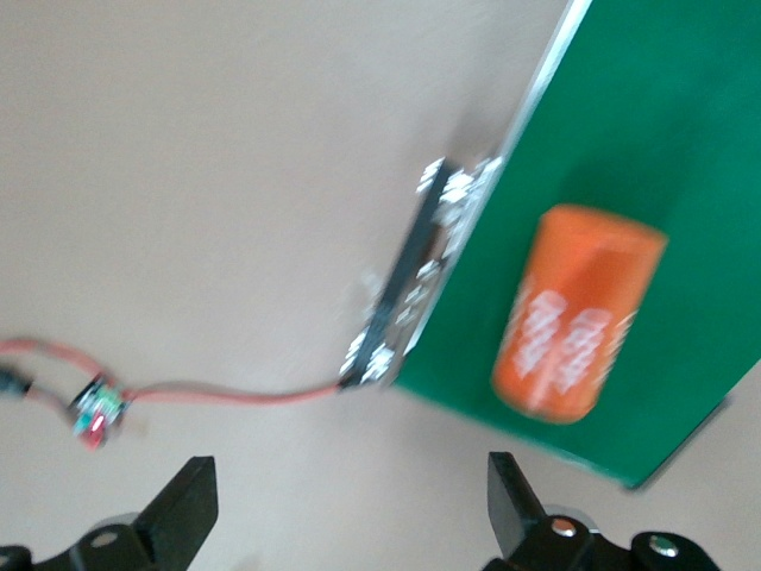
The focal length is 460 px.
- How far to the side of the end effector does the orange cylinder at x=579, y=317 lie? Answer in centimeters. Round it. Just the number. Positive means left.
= -9
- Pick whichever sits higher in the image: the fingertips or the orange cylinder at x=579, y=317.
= the orange cylinder at x=579, y=317
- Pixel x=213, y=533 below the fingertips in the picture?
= yes
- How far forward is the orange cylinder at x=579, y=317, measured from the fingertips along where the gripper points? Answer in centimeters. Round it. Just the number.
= 3
